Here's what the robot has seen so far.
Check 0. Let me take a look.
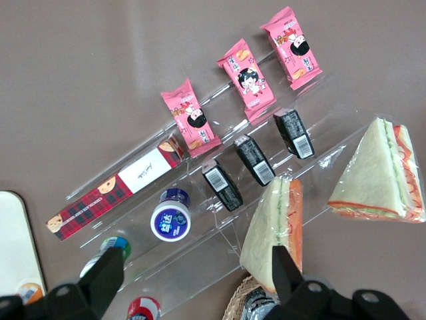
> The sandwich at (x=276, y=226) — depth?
The sandwich at (x=276, y=226) sits about 0.322 metres away.
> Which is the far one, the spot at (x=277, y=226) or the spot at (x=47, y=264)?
The spot at (x=47, y=264) is the farther one.
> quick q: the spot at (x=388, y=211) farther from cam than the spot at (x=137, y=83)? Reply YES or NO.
NO
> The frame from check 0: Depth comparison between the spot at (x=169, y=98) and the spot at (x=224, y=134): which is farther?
The spot at (x=224, y=134) is farther.
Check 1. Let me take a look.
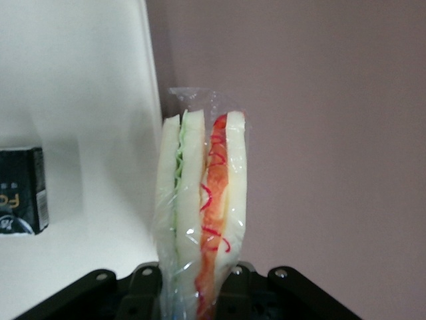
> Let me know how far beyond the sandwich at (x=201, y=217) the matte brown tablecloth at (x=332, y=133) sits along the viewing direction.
by 0.186 metres
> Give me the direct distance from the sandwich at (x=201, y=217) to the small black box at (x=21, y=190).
Approximately 0.175 metres.
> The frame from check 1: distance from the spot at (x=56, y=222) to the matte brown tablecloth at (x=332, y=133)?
Somewhere around 0.312 metres.
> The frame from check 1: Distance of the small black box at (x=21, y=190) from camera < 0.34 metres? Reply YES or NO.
YES
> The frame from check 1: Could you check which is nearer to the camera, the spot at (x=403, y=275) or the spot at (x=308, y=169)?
The spot at (x=308, y=169) is nearer the lens.
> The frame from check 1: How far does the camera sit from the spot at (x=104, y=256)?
0.255 metres, roughly.
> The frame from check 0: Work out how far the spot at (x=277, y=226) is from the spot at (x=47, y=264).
The distance is about 0.500 metres.
